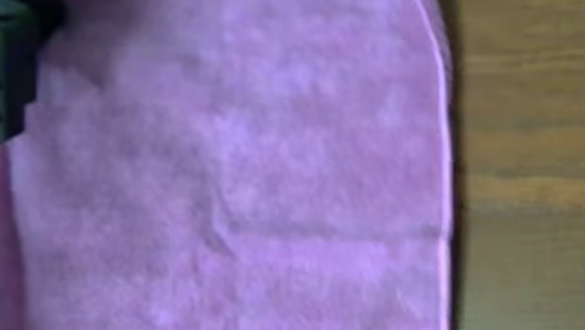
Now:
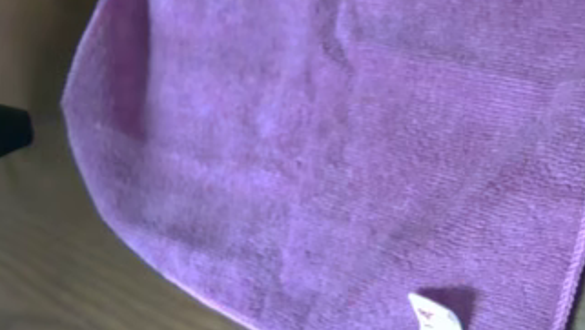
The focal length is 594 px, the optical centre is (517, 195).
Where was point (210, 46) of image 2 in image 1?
[92, 256]
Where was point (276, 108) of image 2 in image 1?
[168, 299]
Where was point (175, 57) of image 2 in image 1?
[56, 271]
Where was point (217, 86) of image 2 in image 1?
[106, 290]
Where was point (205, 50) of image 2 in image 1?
[87, 260]
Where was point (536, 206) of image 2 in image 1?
out of view
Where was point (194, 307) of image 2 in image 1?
out of view
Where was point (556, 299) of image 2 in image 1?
out of view
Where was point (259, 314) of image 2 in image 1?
out of view
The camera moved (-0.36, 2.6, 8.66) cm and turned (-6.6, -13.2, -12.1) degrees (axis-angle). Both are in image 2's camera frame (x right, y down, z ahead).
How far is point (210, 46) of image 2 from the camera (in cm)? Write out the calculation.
In image 1: (92, 256)
Lens distortion: small
Without the rotation = (92, 256) rotated by (6.6, 13.2, 12.1) degrees = (275, 118)
Shift in y = 118 − 46 = 72 px
Pixels from centre = 118 − 195 = -77 px
Depth = (focal length × move down − pixels from centre × move ahead) / shift = (594 × 2.6 − (-77) × 8.66) / 72 = (1544.4 − (-666.82)) / 72 = 2211.22 / 72 = 30.7 cm
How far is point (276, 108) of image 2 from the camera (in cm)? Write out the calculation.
In image 1: (168, 299)
Lens distortion: small
Without the rotation = (168, 299) rotated by (6.6, 13.2, 12.1) degrees = (328, 169)
Shift in y = 169 − 108 = 61 px
Pixels from centre = 169 − 195 = -26 px
Depth = (focal length × move down − pixels from centre × move ahead) / shift = (594 × 2.6 − (-26) × 8.66) / 61 = (1544.4 − (-225.16)) / 61 = 1769.56 / 61 = 29.0 cm
